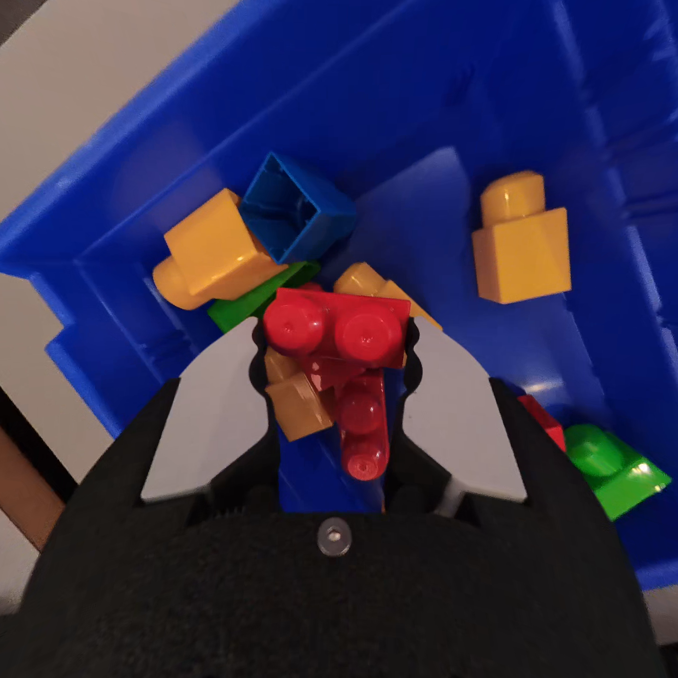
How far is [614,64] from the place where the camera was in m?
0.090

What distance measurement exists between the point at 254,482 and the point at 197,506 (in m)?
0.015

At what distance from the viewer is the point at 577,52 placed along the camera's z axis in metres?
0.097

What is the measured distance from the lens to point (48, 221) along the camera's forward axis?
0.089 metres

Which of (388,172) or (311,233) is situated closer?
(311,233)

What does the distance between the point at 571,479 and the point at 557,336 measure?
0.461 feet

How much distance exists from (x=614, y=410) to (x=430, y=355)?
0.532ft

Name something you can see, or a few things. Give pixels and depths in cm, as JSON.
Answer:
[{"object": "red two-stud block", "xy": [367, 335], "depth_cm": 11.2}, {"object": "green block", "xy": [616, 473], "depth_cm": 15.8}, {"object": "blue block", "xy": [297, 209], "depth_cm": 15.2}, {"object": "blue bin", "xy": [330, 91], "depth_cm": 9.9}]

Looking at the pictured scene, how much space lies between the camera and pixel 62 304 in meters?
0.104

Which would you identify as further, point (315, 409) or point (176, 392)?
point (315, 409)

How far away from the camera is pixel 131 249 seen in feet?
0.410

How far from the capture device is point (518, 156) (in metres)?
0.143

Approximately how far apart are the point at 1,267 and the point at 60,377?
18.0cm

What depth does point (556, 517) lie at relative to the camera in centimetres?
5.5

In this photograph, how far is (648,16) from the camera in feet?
0.255

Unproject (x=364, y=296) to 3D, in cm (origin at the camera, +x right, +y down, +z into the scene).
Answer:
(1.1, -1.8, 12.4)

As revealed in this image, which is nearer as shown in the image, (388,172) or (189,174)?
(189,174)

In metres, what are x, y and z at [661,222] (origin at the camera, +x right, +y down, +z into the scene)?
(0.114, -0.041, 0.100)
